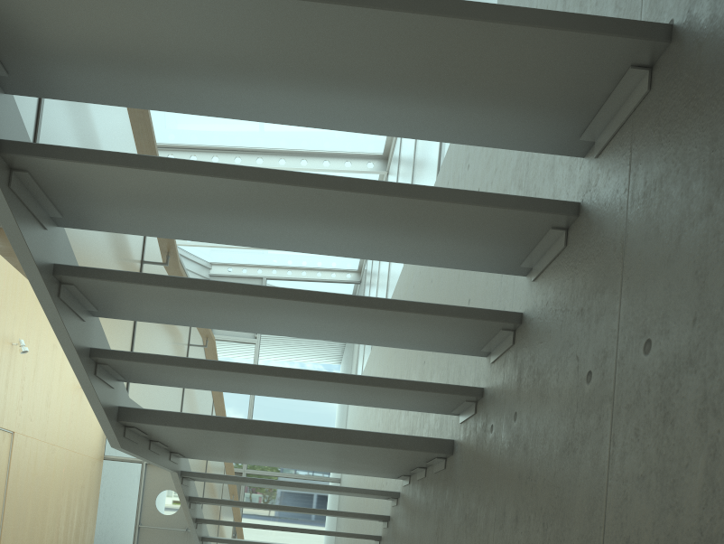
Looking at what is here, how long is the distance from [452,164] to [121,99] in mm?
2804

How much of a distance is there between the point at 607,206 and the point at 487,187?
5.22ft

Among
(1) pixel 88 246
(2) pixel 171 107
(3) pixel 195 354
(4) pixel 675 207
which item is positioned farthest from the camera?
(3) pixel 195 354

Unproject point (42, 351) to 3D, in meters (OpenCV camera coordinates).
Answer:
(-4.67, 1.12, 11.16)

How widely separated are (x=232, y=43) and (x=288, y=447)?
2.30 m

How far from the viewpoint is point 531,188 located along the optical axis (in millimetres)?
2719

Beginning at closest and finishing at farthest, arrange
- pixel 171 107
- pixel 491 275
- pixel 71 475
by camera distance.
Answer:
1. pixel 171 107
2. pixel 491 275
3. pixel 71 475

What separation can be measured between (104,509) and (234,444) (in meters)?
11.9

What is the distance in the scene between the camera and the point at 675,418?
136 cm

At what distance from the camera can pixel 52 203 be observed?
7.74 ft

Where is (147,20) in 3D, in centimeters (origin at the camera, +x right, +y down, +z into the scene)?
(-46, -51, 181)

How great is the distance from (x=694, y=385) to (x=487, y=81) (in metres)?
0.89

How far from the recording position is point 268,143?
10.9 meters

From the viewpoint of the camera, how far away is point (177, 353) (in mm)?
4811

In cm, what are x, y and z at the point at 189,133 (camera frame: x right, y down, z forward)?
(-226, -173, 1070)

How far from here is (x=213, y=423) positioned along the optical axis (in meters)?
3.35

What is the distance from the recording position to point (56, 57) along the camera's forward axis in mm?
1959

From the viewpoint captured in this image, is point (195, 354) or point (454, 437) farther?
point (195, 354)

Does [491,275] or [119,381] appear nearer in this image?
[491,275]

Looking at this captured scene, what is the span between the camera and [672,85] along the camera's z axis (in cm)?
169

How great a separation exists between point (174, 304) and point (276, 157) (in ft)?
28.3

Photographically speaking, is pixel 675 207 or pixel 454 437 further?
pixel 454 437

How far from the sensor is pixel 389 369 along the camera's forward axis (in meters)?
7.04
